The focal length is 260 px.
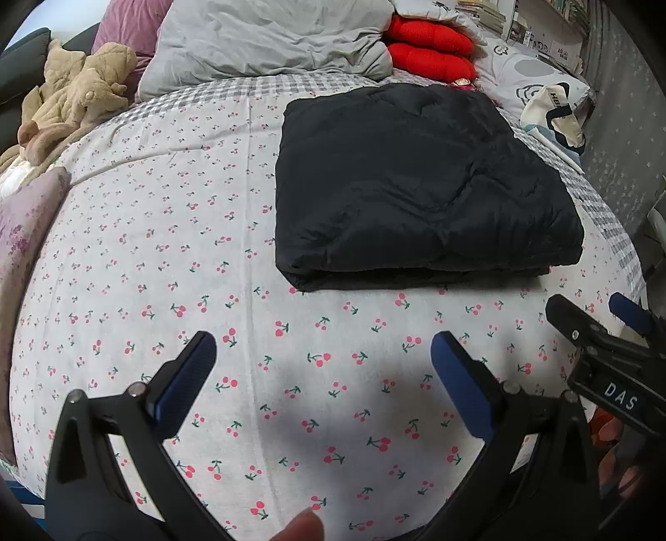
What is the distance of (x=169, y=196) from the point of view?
0.292 metres

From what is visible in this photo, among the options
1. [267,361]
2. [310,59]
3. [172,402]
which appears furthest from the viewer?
[310,59]

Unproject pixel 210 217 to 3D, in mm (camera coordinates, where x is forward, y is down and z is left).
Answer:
(272, -63, 134)

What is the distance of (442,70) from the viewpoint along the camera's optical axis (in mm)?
629

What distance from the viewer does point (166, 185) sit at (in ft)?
1.004

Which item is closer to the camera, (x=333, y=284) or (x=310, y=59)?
(x=333, y=284)

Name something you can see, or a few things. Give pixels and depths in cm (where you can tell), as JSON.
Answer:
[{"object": "tan plush toy", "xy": [75, 96]}, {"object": "cherry-print bed sheet", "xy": [166, 249], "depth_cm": 24.1}, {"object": "black puffy jacket", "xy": [421, 183]}]

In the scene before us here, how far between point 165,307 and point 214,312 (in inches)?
2.11

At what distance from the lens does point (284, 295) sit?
21.8cm

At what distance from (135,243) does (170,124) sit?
290 millimetres

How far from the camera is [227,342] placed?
19.1 cm

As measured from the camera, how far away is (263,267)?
23.4 cm

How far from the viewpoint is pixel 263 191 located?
30.3 centimetres

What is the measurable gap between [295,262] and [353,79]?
667 millimetres

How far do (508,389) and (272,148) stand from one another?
0.404m

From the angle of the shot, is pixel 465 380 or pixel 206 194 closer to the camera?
pixel 465 380

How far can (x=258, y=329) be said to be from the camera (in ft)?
0.652

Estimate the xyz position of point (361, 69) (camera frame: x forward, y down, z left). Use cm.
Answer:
(58.8, -60.8, -10.6)
